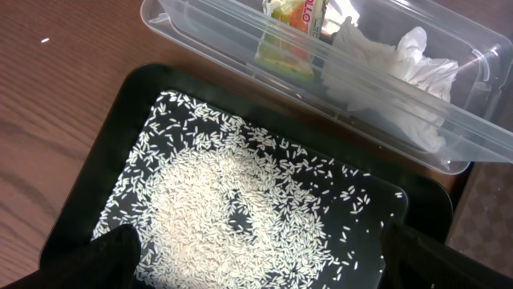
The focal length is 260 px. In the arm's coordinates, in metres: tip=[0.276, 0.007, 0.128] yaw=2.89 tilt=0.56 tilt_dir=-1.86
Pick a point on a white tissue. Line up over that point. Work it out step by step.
White tissue: pixel (426, 72)
Spot straight below the gripper: (252, 199)
Error right in the picture: about 0.138 m
Error up in the picture: about 0.106 m
Picture right, in the arm's axes = (cos(yaw), sin(yaw)) = (cos(2.89), sin(2.89)) = (-0.969, 0.249)
Picture up, in the arm's axes = (-sin(yaw), cos(yaw)) = (-0.249, -0.969)
Move = error right * picture right + error up * picture up = 0.138 * (-0.969, 0.249) + 0.106 * (-0.249, -0.969) = (-0.160, -0.068) m
New position = tip + move = (0.276, 0.007) + (-0.160, -0.068) = (0.116, -0.061) m
Length of the move = sqrt((-0.160)^2 + (-0.068)^2) = 0.174 m
Lined up before moving (within 0.02 m)? 0.174 >= 0.02, so no
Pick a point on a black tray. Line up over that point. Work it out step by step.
Black tray: pixel (154, 79)
Spot straight below the gripper: (252, 199)
Error right in the picture: about -0.085 m
Error up in the picture: about 0.102 m
Picture right, in the arm's axes = (cos(yaw), sin(yaw)) = (cos(2.89), sin(2.89)) = (-0.969, 0.249)
Picture up, in the arm's axes = (-sin(yaw), cos(yaw)) = (-0.249, -0.969)
Move = error right * picture right + error up * picture up = -0.085 * (-0.969, 0.249) + 0.102 * (-0.249, -0.969) = (0.057, -0.120) m
New position = tip + move = (0.276, 0.007) + (0.057, -0.120) = (0.333, -0.113) m
Length of the move = sqrt(0.057^2 + (-0.120)^2) = 0.133 m
Lined up before moving (within 0.02 m)? 0.133 >= 0.02, so no
